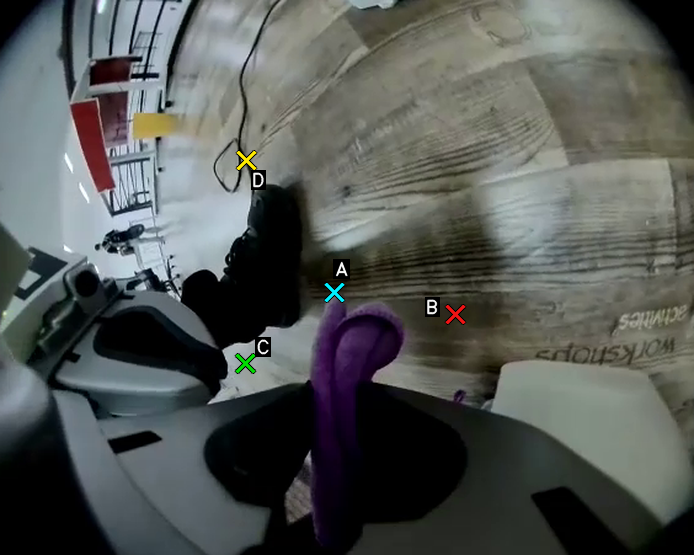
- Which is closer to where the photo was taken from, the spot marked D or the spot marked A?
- the spot marked A
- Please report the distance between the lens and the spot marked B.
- roughly 0.18 meters
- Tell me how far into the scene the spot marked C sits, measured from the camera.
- roughly 0.89 meters
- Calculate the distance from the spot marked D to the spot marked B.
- roughly 0.47 meters
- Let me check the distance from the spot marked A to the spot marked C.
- roughly 0.92 meters
